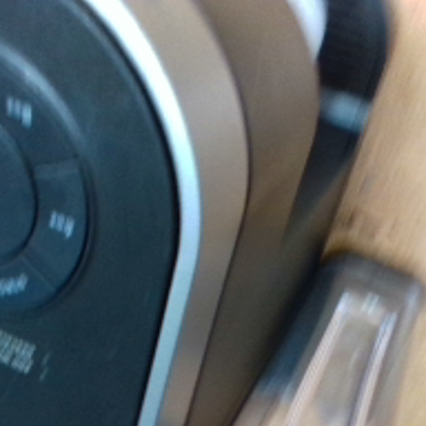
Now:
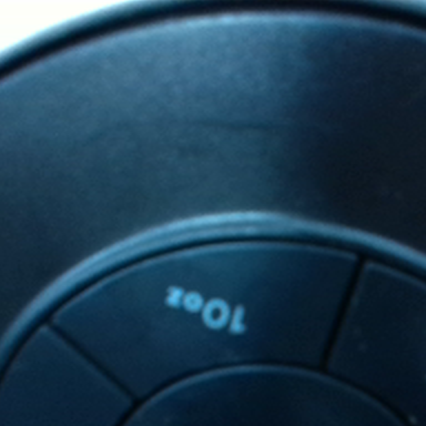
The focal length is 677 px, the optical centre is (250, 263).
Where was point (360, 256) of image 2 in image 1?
out of view
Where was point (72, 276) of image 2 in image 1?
out of view
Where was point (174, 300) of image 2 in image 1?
out of view
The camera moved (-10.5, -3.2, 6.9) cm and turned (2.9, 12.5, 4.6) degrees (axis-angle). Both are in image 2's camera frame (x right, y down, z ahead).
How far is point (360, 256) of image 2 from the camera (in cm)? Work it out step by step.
Match in image 1: out of view, so can't triangulate
Estimated depth ≈ 6.5 cm
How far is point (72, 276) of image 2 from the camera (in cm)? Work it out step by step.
Match in image 1: out of view, so can't triangulate
Estimated depth ≈ 6.9 cm
